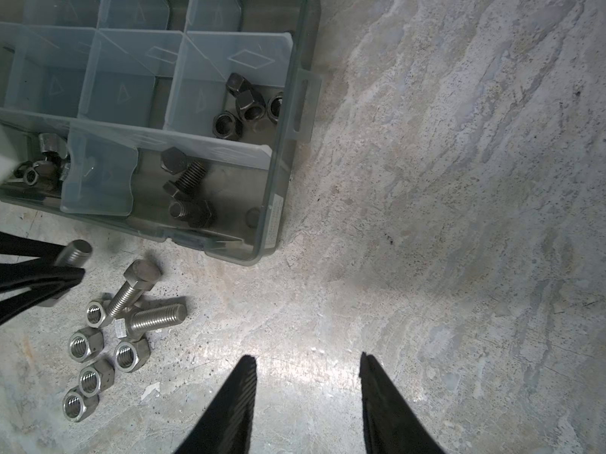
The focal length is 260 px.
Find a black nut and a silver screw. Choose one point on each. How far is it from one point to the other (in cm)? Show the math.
Black nut: at (225, 123), depth ≈ 21.1 cm
Silver screw: at (142, 273), depth ≈ 20.6 cm
Offset in the image plane ≈ 13.2 cm
Depth offset = 21.1 − 20.6 = 0.5 cm
Distance = √(offset in the image plane² + depth offset²) = √(13.2² + 0.5²) = 13.2 cm
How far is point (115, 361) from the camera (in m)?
0.213
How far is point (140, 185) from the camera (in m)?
0.231
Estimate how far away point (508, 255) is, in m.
0.170
